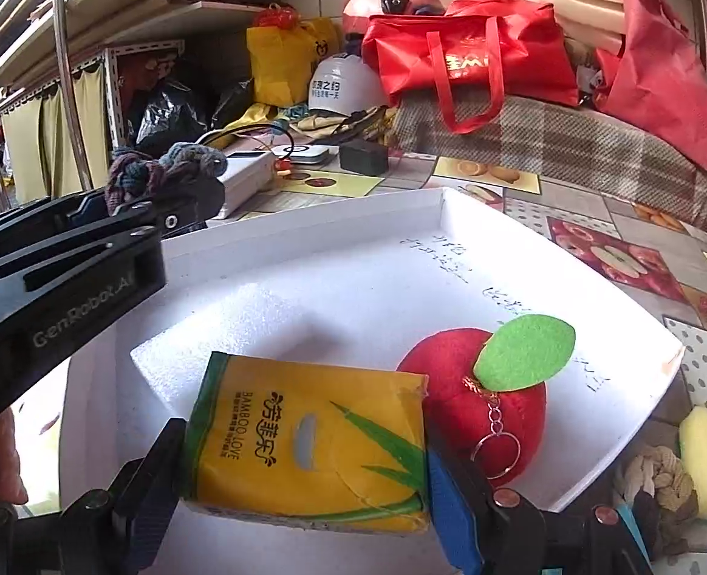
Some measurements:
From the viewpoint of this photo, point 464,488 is 7.7 centimetres away.
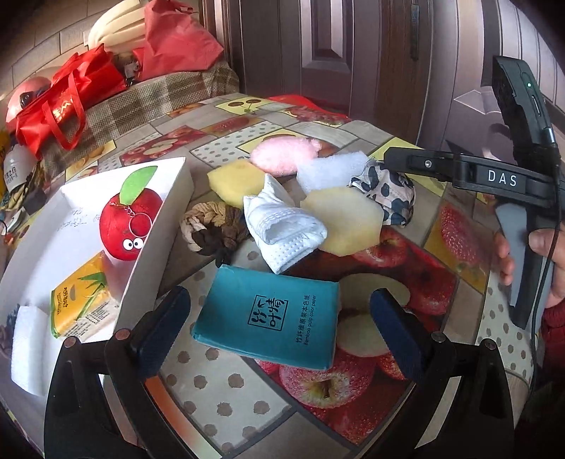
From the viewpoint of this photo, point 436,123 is 40.5 centimetres away.
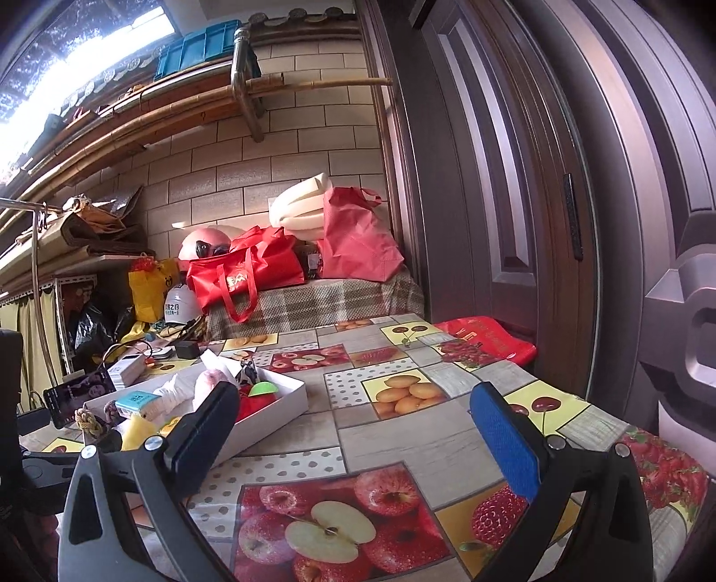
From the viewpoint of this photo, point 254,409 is 29.5 centimetres away.
